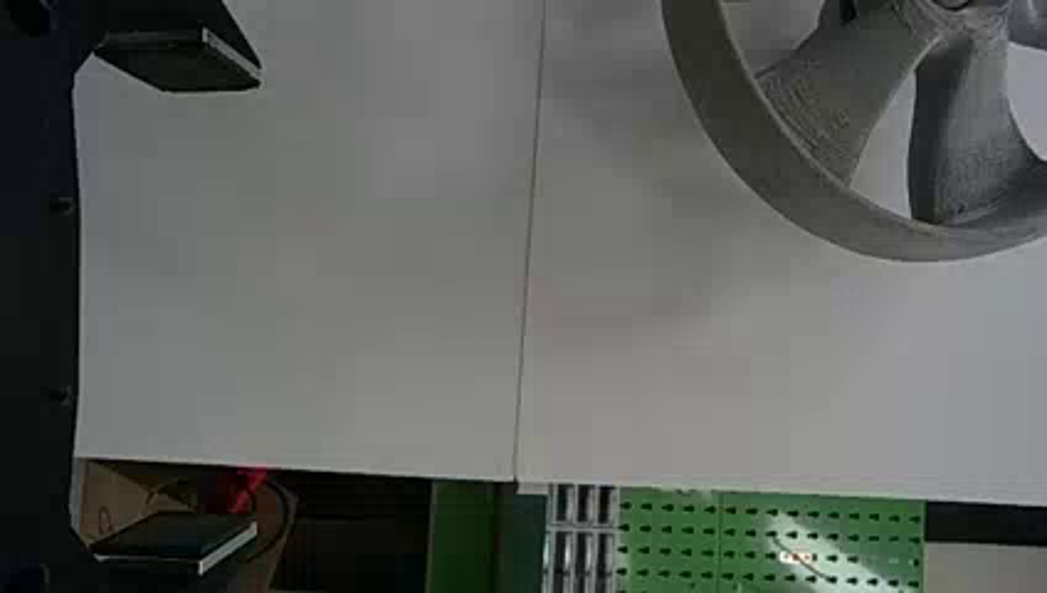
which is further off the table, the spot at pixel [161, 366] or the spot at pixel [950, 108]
spot at pixel [950, 108]
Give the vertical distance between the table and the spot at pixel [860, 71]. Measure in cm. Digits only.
10.3
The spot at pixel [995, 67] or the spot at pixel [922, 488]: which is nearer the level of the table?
spot at pixel [922, 488]
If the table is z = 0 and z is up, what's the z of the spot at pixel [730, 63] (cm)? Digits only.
12.9
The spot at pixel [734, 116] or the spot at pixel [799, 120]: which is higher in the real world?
spot at pixel [734, 116]
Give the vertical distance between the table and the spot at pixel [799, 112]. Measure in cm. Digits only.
9.6
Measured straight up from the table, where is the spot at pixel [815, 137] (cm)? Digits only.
9.5
